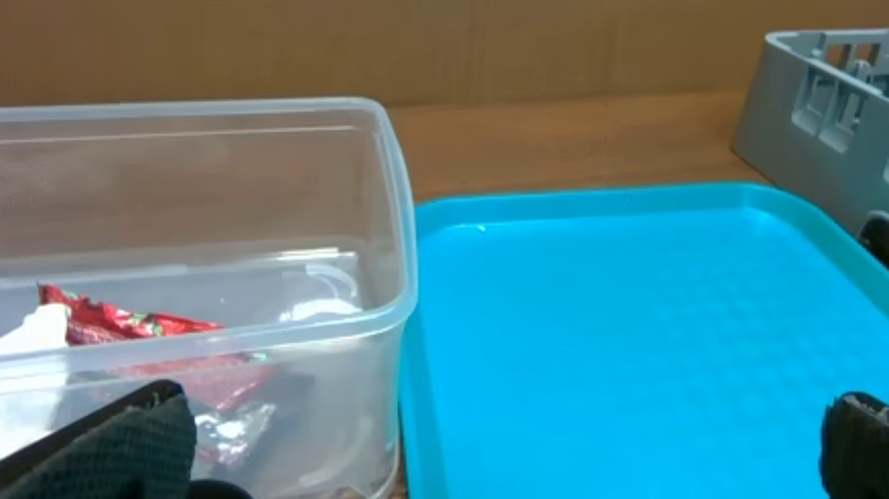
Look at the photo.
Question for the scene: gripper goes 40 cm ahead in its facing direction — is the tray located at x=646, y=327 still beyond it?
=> No
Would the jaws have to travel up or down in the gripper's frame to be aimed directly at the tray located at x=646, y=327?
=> Down
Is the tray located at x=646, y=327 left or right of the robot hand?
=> Right
